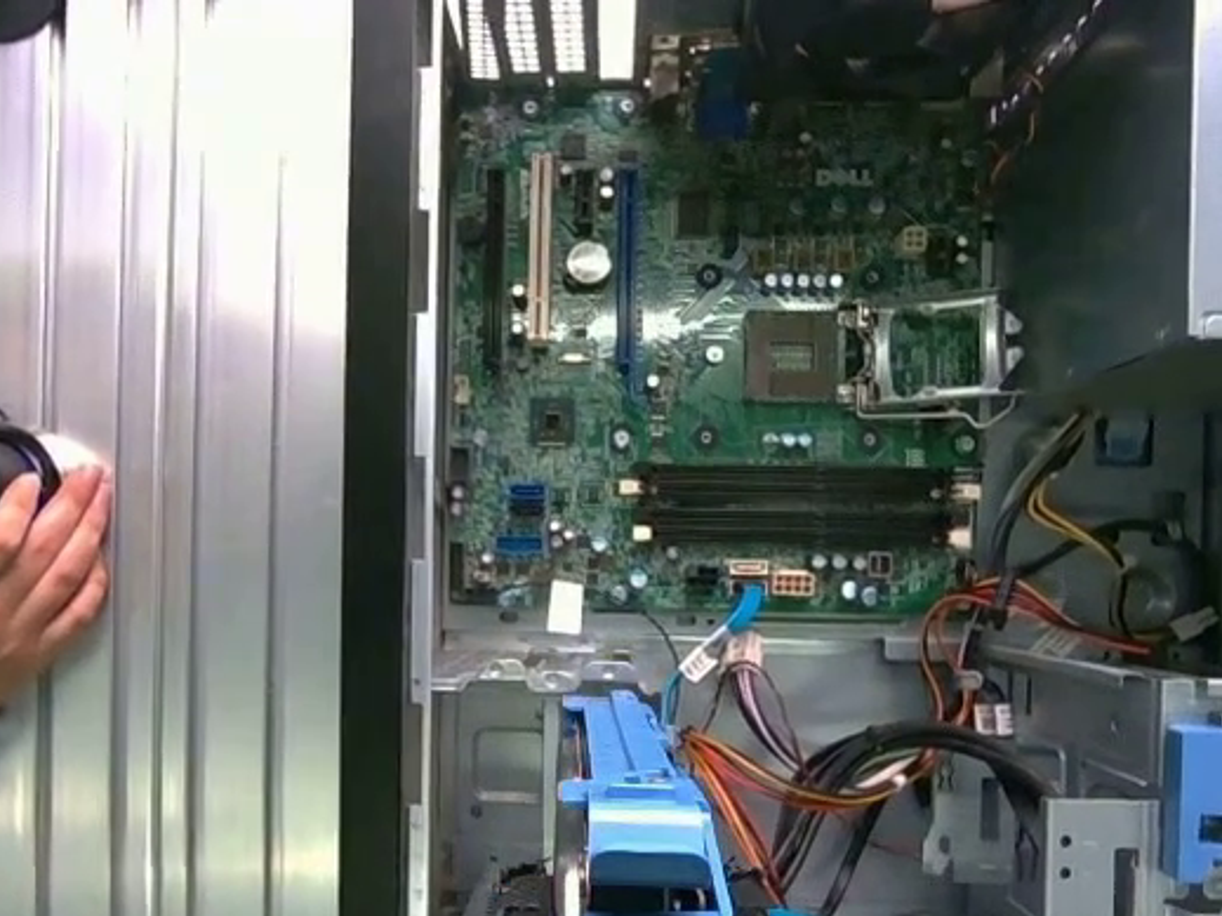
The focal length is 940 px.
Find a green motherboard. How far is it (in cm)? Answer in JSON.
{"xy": [681, 271], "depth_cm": 43.0}
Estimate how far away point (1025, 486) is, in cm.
40.9
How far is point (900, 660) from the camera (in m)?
0.435
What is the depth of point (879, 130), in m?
0.424
